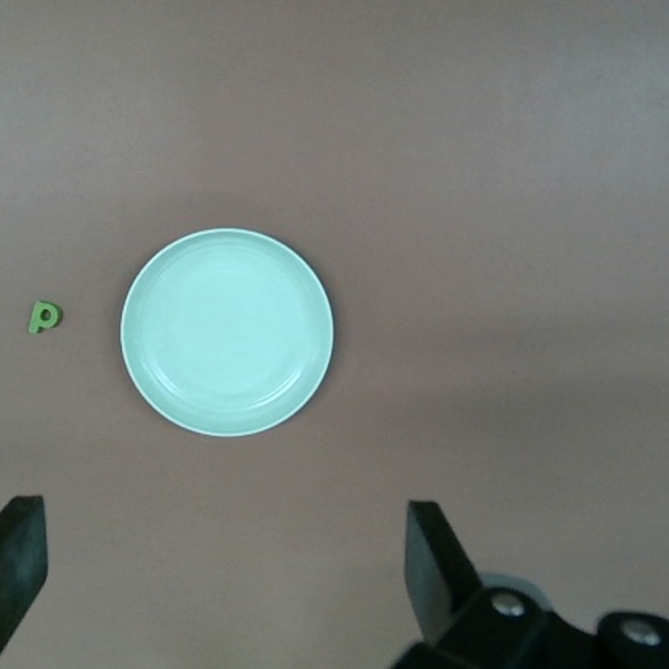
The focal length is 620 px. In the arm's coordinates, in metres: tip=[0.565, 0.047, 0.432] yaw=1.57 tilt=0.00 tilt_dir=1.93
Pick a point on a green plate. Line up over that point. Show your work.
Green plate: pixel (225, 333)
Going straight down, the gripper lands at: (254, 302)
Error right in the image ≈ -0.029 m
Error up in the image ≈ -0.031 m
Image right, in the arm's axes = (cos(yaw), sin(yaw)) = (cos(1.57), sin(1.57)) = (0.001, 1.000)
Image up, in the arm's axes = (-sin(yaw), cos(yaw)) = (-1.000, 0.001)
Move = error right × image right + error up × image up = -0.029 × (0.001, 1.000) + (-0.031) × (-1.000, 0.001) = (0.031, -0.029) m
Target = tip + move = (0.565, 0.047) + (0.031, -0.029) = (0.596, 0.018) m
Length of the move = √(0.031² + (-0.029)²) = 0.042 m
Lined up before the move (within 0.02 m)? 0.042 ≥ 0.02, so no
